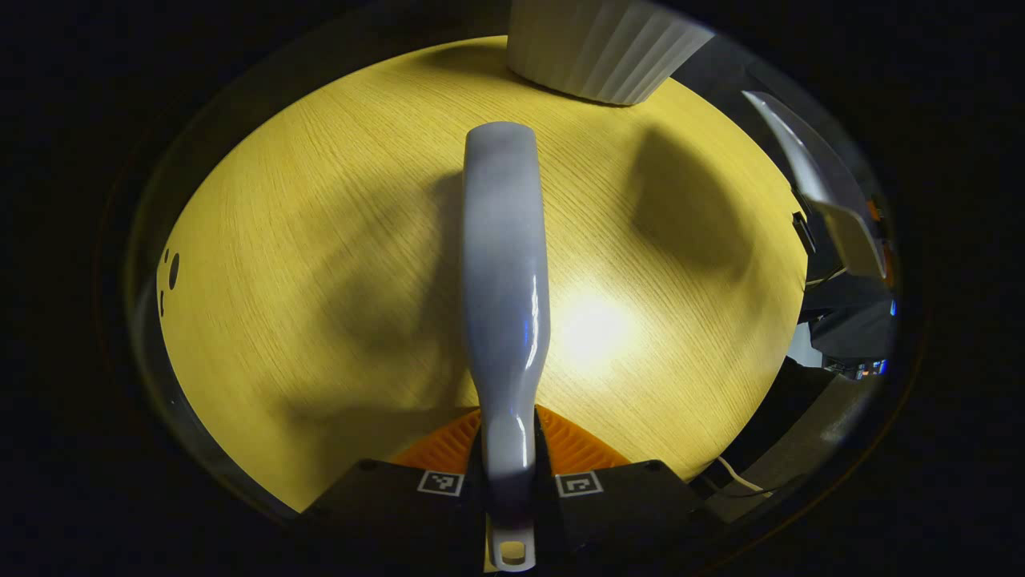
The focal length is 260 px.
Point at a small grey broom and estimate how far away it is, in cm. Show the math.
Position in the image: (504, 272)
Opposite edges: (467, 346), (549, 343)
Apparent size = √((549 - 467)² + (346 - 343)²) = 82 px
Real size ≈ 3.2 cm
Depth = focal length × real size / apparent size = 260 × 3.2 / 82 = 10.1 cm
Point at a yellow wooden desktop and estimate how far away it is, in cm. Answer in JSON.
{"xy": [304, 265], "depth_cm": 12.4}
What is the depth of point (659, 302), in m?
0.153
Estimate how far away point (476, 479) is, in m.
0.067
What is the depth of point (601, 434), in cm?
13.6
